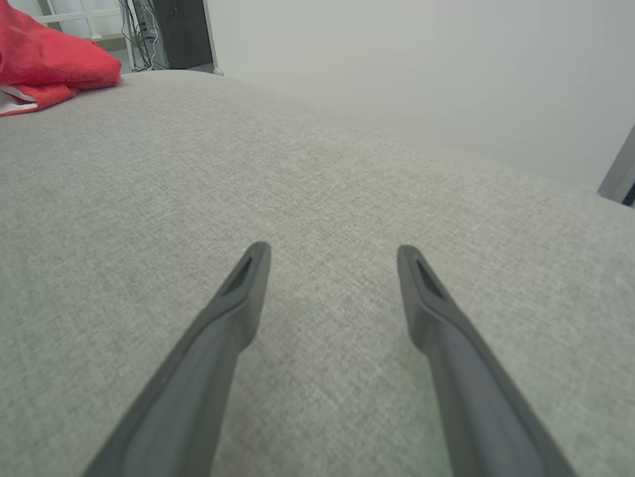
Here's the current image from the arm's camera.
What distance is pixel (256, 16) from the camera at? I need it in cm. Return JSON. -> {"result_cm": 76.6}
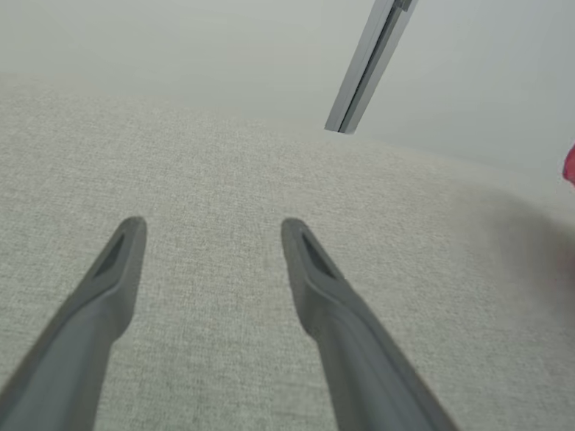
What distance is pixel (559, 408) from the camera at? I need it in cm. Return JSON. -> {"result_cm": 20.1}
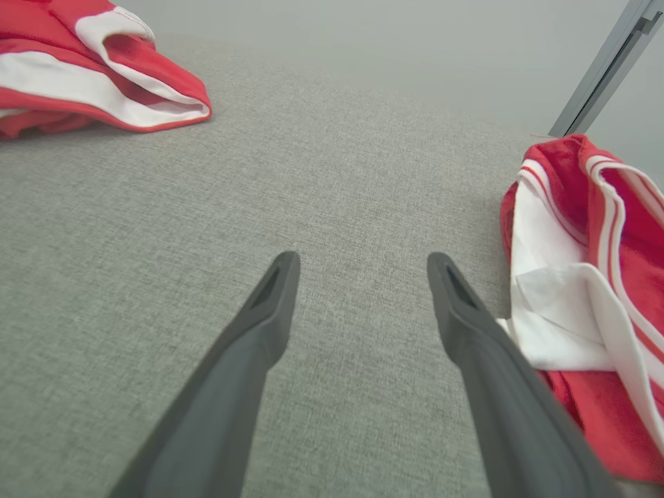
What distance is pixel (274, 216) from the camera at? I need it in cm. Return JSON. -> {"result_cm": 19.2}
